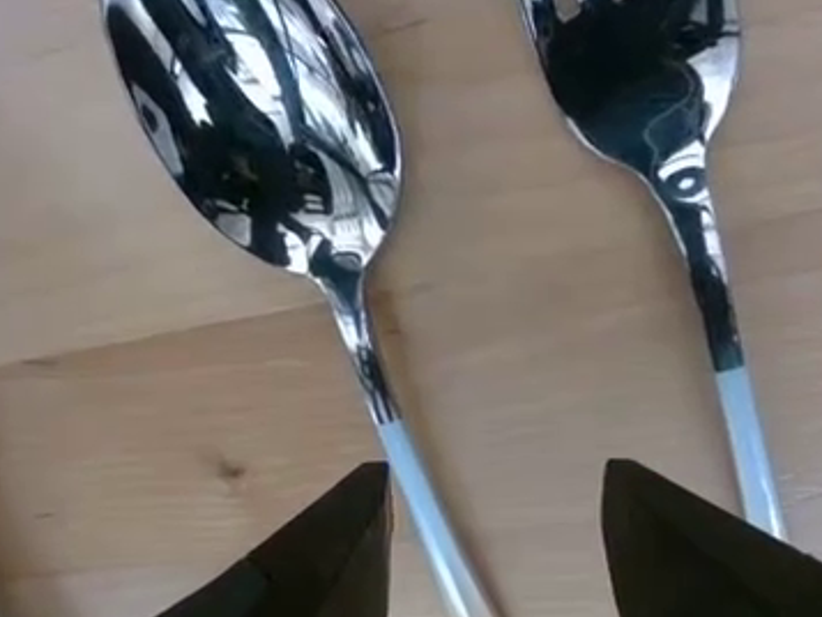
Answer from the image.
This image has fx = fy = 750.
1. Someone named the side of the fork located at <636, 47> that the spoon located at <259, 102> is on and got it right. Which side did they name, left or right?
left
2. In the camera view, does sliding the fork located at <636, 47> away from the spoon located at <259, 102> mean moving it right or left?
right
